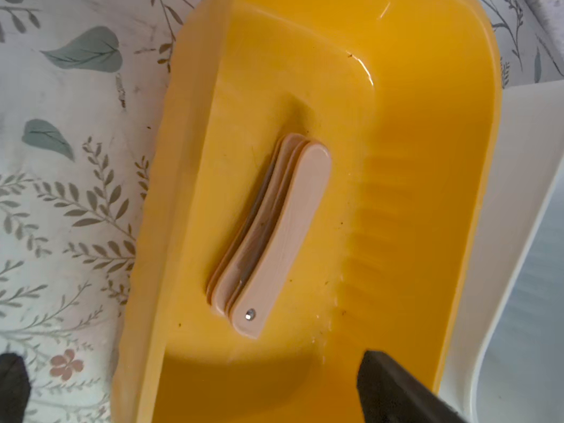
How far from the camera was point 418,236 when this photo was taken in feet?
0.716

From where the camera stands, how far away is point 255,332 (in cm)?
18.3

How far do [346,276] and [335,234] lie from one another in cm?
2.8

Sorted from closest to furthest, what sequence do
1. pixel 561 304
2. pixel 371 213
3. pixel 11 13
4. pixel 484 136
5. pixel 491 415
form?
pixel 11 13 < pixel 484 136 < pixel 371 213 < pixel 491 415 < pixel 561 304

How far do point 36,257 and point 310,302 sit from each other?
0.502ft

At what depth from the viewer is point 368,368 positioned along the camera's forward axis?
10.4 centimetres

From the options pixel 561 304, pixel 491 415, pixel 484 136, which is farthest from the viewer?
pixel 561 304

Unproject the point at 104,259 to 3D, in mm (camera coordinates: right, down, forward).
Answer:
(-80, 21, 152)

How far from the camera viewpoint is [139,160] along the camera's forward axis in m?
0.152

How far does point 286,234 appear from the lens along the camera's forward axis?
0.182 meters

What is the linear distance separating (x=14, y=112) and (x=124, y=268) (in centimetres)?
7.9

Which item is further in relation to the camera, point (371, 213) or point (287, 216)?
point (371, 213)

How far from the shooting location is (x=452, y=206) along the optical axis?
0.677ft

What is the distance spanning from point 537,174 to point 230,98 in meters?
0.211

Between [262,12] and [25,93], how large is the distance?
0.111 meters

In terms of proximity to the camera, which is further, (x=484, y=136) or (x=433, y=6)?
(x=484, y=136)

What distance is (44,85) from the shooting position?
12.3 centimetres

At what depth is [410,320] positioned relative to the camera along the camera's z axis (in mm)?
220

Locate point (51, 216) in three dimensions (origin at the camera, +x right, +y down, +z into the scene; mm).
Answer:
(-96, 3, 135)

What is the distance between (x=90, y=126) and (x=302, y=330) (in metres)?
0.164

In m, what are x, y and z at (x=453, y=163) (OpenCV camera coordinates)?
(0.084, -0.024, 0.206)

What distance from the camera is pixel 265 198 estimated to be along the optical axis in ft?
0.604
